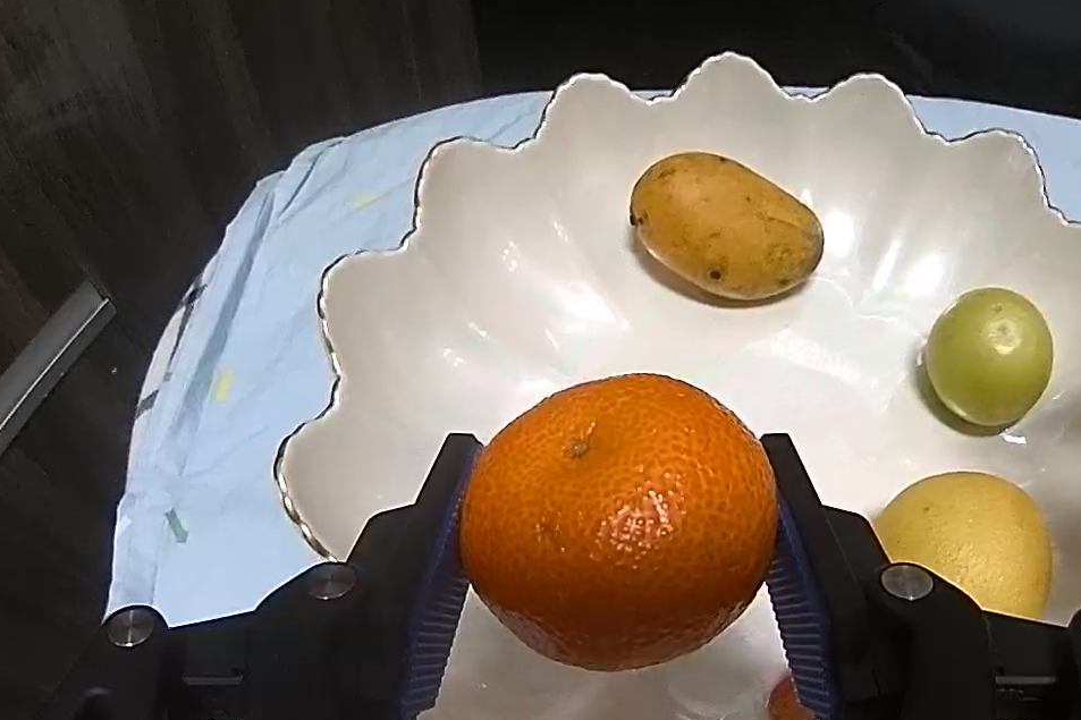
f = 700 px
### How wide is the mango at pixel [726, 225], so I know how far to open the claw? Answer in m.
0.051 metres

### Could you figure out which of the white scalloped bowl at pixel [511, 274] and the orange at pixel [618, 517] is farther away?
the white scalloped bowl

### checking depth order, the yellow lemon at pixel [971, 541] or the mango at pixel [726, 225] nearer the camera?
the yellow lemon

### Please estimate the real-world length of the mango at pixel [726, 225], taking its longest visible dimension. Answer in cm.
7.3 centimetres

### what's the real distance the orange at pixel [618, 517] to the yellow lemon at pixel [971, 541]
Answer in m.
0.116 metres

